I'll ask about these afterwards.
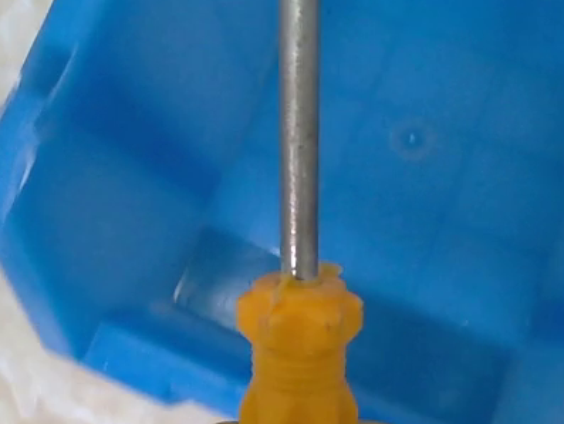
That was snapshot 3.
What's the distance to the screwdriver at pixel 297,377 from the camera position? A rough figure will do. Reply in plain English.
Roughly 3 inches.
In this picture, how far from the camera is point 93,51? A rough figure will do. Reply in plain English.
Roughly 5 inches.
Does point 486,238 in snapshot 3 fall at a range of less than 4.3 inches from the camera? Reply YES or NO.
NO
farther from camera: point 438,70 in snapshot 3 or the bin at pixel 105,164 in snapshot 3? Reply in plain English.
Point 438,70 in snapshot 3 is deeper.
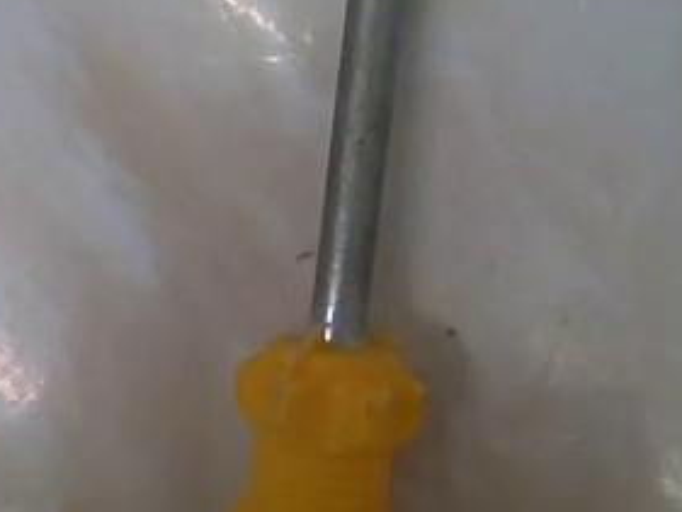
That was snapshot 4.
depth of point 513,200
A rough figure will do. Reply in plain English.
It's about 4 inches away.
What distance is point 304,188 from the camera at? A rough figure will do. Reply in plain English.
Estimated at 4 inches.
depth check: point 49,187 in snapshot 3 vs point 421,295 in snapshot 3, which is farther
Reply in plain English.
Farther: point 421,295 in snapshot 3
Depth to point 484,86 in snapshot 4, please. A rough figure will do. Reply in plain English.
Somewhere near 4 inches.
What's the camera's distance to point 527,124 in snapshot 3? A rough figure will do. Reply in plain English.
I'd estimate 8 inches.
